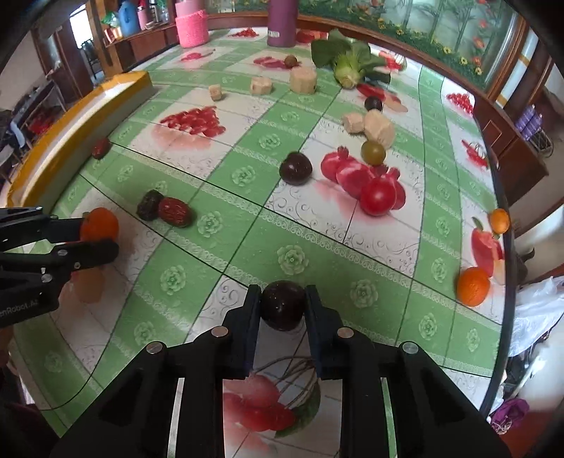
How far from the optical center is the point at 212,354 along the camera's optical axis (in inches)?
2.54

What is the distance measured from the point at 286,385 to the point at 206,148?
212 mm

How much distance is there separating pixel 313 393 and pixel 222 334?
8.7cm

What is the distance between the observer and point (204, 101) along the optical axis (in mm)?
229

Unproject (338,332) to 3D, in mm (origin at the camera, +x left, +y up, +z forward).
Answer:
(-23, -38, 76)

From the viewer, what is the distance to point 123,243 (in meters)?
0.148

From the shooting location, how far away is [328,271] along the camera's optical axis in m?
0.150

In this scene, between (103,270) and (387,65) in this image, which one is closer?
(103,270)

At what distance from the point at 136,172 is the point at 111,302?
129mm

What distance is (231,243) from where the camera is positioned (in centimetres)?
15.5

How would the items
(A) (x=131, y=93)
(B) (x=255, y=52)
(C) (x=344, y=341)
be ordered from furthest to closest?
1. (B) (x=255, y=52)
2. (A) (x=131, y=93)
3. (C) (x=344, y=341)

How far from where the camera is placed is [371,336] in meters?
0.131

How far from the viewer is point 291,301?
10.7cm

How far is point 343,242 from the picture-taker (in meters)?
0.159

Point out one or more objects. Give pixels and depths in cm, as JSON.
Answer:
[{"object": "dark purple round plum", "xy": [282, 304], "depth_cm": 10.6}]

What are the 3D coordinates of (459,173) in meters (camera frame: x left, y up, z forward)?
(-0.242, 0.083, 0.208)

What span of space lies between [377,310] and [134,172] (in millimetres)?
254

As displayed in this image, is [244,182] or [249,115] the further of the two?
[249,115]
